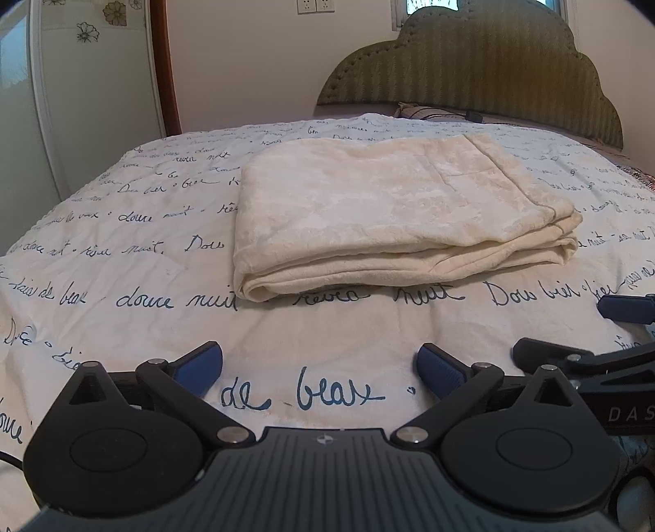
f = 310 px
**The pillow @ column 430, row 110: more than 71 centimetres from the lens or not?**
Yes

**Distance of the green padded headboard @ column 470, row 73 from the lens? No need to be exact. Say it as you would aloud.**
One hundred fourteen centimetres

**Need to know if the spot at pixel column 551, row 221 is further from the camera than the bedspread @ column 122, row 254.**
No

